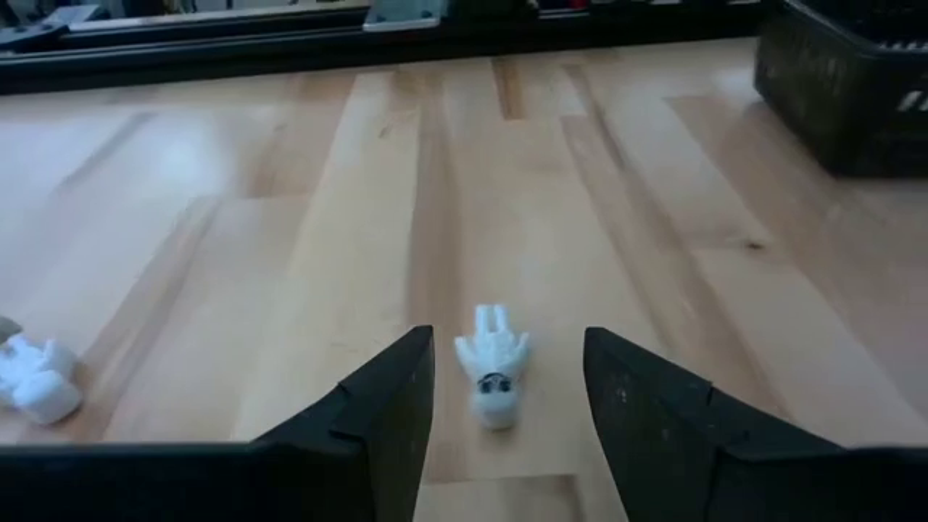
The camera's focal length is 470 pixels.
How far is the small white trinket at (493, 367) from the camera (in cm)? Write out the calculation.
Physical size ~ 1.6 cm
Edge pixels: (463, 367), (524, 367)
Apparent size = 524 - 463 = 61 px
Depth = focal length * physical size / apparent size = 470 * 1.6 / 61 = 12.3 cm
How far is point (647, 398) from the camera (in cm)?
7.6
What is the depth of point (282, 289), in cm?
16.2
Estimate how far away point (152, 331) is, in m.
0.15
